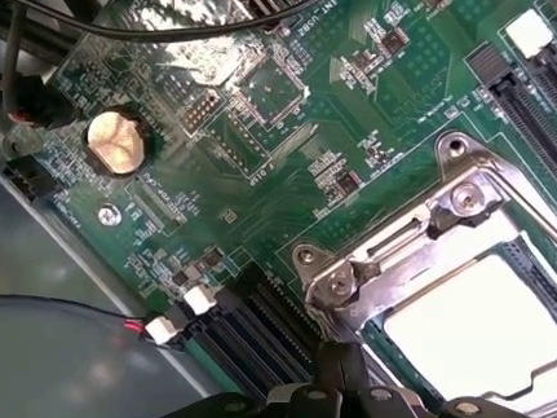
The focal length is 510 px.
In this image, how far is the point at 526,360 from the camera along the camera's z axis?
0.483 ft

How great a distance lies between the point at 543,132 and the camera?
0.426 ft

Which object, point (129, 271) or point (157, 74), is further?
point (129, 271)

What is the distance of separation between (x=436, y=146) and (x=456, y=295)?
1.72 inches

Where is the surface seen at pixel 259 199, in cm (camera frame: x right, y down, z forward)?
(-0.6, -0.3, 16.3)

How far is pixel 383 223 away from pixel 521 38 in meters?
0.063

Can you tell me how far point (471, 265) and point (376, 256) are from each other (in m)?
0.027

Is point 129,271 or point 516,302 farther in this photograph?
point 129,271

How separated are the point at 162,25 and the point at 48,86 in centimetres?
4.5

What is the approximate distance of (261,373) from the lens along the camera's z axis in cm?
18.0

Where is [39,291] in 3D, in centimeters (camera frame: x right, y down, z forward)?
(-7.7, 2.7, 16.5)

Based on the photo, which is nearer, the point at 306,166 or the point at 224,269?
the point at 306,166

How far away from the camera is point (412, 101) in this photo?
0.457 feet

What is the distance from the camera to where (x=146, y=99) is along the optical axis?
0.530 feet

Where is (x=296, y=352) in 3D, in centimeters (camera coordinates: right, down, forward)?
(0.6, 4.9, 17.4)

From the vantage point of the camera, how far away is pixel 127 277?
18.8 cm

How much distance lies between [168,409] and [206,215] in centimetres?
6.8

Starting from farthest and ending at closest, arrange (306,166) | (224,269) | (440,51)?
(224,269) → (306,166) → (440,51)

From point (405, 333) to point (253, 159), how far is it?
0.071 metres

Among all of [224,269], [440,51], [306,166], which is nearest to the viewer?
[440,51]

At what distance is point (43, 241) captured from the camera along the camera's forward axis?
0.177 m

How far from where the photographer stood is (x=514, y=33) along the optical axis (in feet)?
0.367

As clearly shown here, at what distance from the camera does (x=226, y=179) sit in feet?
0.536
